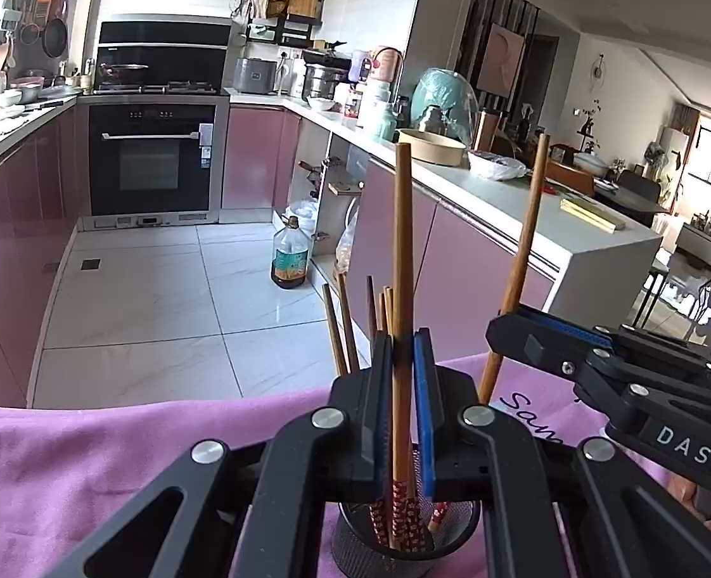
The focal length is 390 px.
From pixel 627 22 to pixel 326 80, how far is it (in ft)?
11.50

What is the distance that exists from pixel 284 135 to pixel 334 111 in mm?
451

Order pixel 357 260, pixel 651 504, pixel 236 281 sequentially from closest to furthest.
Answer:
pixel 651 504 → pixel 357 260 → pixel 236 281

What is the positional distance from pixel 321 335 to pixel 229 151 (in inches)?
49.04

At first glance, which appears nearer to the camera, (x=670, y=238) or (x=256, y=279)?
(x=256, y=279)

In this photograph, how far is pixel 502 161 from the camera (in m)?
1.03

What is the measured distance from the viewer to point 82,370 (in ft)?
3.82

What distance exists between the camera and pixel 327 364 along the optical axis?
1.50 metres

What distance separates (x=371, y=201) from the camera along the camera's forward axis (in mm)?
1333

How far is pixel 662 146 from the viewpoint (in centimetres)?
437.6

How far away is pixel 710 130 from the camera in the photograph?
146.01 inches

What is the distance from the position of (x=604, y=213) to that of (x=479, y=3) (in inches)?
119.85

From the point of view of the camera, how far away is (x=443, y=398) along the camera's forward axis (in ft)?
0.31

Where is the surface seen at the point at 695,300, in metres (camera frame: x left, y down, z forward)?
(-3.448, 0.253, 2.876)

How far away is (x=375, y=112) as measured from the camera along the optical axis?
4.724 feet

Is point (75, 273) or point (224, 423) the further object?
point (75, 273)

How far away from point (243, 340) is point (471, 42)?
3.26 meters

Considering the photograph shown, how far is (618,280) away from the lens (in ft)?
2.82

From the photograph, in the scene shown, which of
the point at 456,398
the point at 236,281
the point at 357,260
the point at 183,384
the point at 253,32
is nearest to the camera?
the point at 456,398

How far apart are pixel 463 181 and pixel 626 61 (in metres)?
5.01

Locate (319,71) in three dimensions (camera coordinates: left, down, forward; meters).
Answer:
(0.212, -1.117, 1.803)

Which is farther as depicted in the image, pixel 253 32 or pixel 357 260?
pixel 253 32

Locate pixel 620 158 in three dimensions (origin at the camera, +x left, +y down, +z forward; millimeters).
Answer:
(-3788, -1795, 4432)
